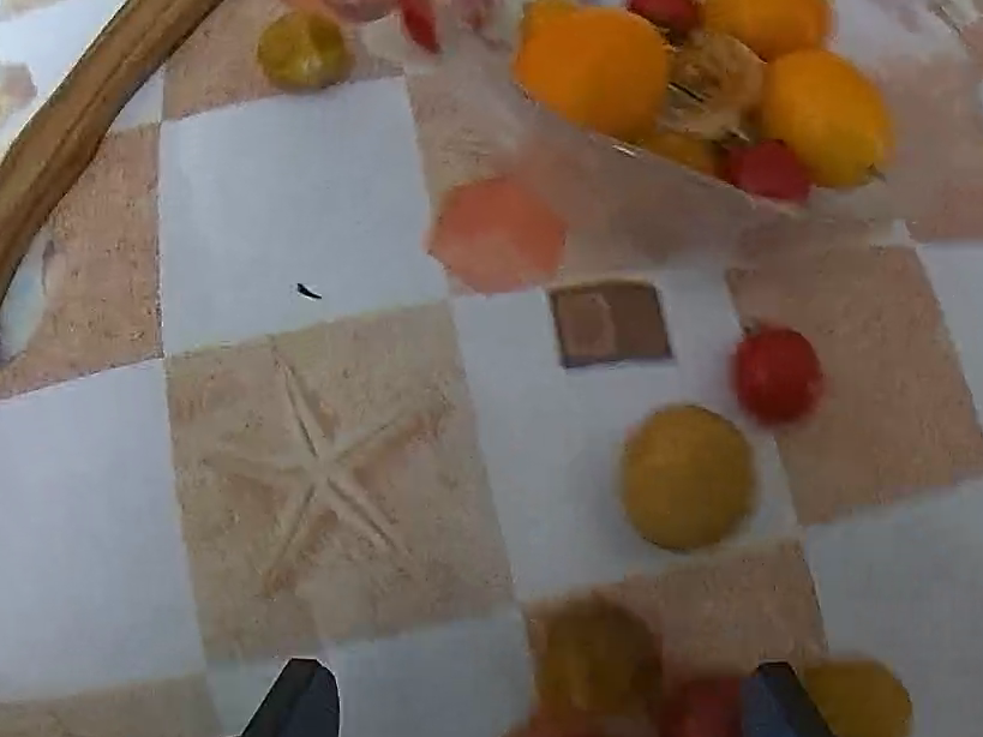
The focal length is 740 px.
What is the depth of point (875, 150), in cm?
14.3
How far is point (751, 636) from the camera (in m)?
0.15
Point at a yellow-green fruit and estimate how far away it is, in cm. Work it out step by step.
Pixel: (684, 463)
Opposite edges: (687, 405), (687, 550)
Size in pixels = 550 - 405 = 145 px
Actual size ≈ 2.8 cm
Depth = focal length · actual size / size in pixels = 740 · 2.8 / 145 = 14.3 cm
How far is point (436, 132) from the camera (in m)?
0.16
